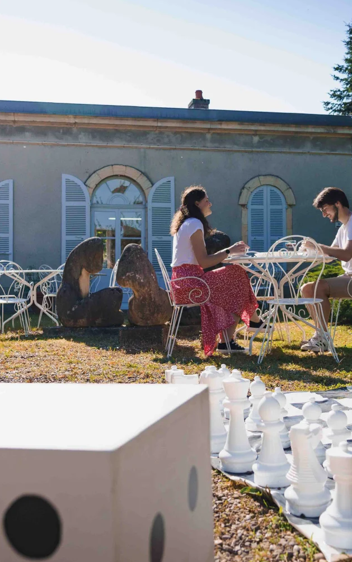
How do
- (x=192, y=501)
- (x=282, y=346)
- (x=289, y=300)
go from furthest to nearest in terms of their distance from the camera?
(x=282, y=346), (x=289, y=300), (x=192, y=501)

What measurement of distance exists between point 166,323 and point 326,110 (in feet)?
58.4

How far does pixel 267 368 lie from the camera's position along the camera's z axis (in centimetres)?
428

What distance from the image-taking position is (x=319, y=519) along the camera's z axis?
1683 millimetres

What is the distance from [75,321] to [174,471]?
569 centimetres

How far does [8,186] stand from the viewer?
11.6 meters

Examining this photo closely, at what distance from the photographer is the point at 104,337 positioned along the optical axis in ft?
21.4

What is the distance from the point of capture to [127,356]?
514 cm

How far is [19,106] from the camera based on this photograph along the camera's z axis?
1194 cm

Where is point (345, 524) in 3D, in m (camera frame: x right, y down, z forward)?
(0.46, 0.67, 1.54)

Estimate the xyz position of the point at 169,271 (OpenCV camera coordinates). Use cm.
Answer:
(-14, -19, 1163)

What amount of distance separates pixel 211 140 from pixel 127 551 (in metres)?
11.9

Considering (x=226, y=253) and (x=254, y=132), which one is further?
(x=254, y=132)

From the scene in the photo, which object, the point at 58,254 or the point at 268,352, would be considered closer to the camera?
the point at 268,352

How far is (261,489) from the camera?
6.46 feet

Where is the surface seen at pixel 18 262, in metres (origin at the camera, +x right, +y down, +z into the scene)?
(-3.23, -0.39, 11.63)

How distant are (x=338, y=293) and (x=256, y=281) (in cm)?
411

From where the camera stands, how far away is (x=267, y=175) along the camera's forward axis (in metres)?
12.4

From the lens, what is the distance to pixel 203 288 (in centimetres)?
485

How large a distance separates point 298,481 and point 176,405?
2.68ft

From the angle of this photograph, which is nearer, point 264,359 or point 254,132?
point 264,359

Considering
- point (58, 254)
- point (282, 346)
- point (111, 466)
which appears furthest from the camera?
point (58, 254)

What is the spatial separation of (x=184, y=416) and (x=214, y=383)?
4.62 feet
